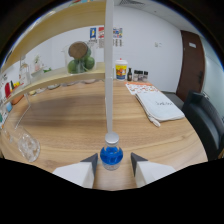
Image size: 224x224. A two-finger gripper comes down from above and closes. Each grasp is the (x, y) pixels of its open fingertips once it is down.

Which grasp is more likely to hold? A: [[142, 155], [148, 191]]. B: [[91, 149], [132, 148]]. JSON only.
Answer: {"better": "B", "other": "misses"}

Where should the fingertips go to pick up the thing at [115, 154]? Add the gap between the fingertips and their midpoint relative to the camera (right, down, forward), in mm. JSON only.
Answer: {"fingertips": [[91, 150], [132, 148]], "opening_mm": 62, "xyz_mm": [0, 56, 122]}

